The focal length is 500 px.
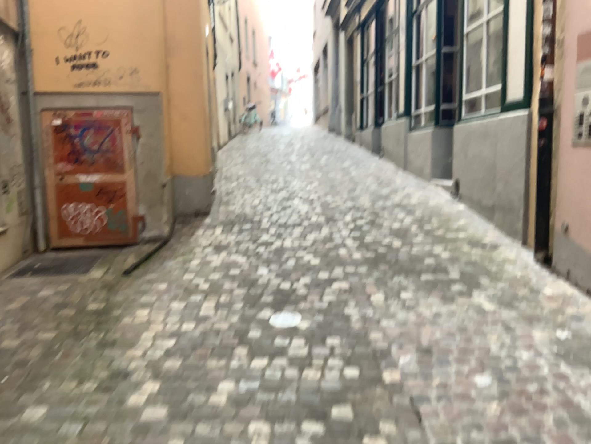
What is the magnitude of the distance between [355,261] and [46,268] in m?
2.52

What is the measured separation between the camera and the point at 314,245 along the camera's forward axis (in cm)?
454

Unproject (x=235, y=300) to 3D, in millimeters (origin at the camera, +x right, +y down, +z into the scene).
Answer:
(-371, 527, 3354)

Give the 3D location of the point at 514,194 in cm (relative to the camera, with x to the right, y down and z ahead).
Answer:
(195, -24, 434)

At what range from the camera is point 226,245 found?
4578 millimetres

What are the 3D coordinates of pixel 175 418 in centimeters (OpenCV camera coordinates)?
(-49, 84, 213)

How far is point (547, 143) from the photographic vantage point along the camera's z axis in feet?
12.4

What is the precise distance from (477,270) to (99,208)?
345 centimetres

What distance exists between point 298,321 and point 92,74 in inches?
123

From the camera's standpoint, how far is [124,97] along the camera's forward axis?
4.70m

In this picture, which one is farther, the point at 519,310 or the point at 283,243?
the point at 283,243

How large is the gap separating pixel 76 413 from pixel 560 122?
142 inches

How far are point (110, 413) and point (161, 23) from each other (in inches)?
144

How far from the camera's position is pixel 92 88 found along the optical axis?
15.2 feet

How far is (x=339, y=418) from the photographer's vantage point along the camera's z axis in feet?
7.07

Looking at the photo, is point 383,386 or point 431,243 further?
point 431,243

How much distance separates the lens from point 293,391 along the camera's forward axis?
2350 millimetres

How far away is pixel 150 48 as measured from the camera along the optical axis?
4.64m

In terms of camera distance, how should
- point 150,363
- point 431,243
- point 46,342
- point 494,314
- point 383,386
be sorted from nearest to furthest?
point 383,386 → point 150,363 → point 46,342 → point 494,314 → point 431,243

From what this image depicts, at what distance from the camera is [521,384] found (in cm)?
239

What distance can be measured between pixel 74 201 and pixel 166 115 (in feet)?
3.91

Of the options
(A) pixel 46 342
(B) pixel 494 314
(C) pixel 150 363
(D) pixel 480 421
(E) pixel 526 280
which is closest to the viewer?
(D) pixel 480 421

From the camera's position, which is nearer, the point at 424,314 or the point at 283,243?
the point at 424,314
